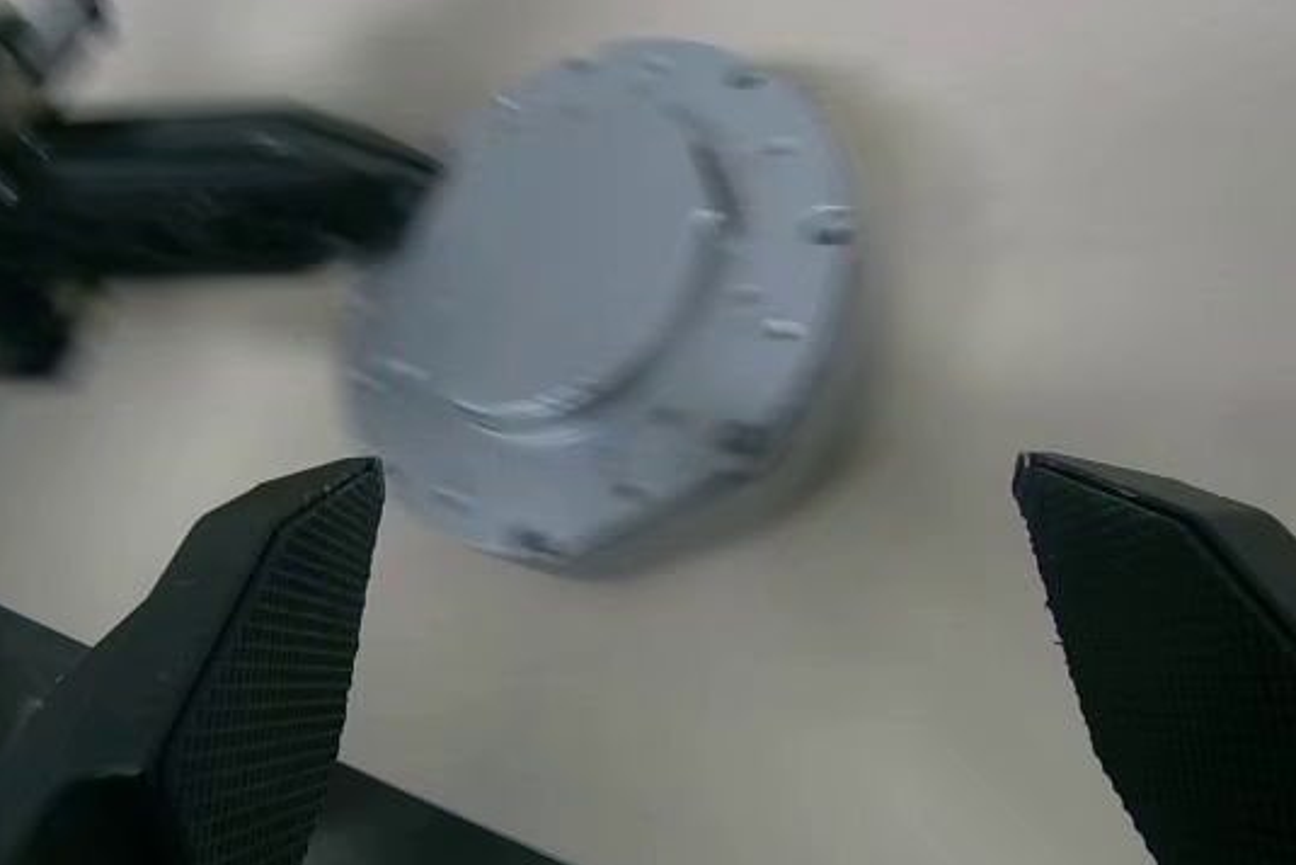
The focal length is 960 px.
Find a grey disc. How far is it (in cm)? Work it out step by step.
Position in the image: (594, 338)
Opposite edges: (356, 421), (846, 176)
Apparent size = √((846 - 356)² + (421 - 176)²) = 548 px
Real size ≈ 9.0 cm
Distance from the camera = focal length × real size / apparent size = 960 × 9.0 / 548 = 15.8 cm
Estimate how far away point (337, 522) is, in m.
0.085
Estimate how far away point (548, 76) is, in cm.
17.3
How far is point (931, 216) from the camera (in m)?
0.161
